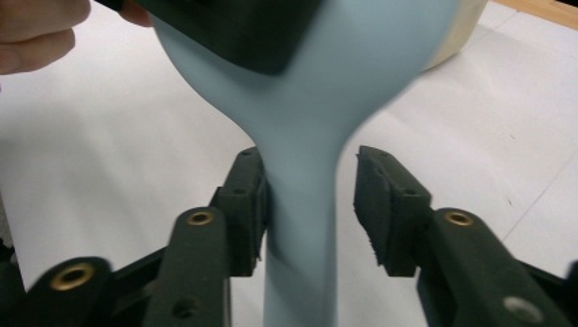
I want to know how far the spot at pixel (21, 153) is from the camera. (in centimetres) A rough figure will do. Its depth is about 23 centimetres.
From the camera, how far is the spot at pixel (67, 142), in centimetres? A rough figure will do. I'd estimate 24 centimetres.
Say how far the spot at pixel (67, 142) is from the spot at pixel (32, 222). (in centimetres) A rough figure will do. Roughly 7 centimetres in a straight line.
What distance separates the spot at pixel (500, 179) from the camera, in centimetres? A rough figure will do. 20 centimetres or so.
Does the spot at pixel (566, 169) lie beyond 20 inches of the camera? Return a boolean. False
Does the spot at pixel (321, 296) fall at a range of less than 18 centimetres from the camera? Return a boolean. True
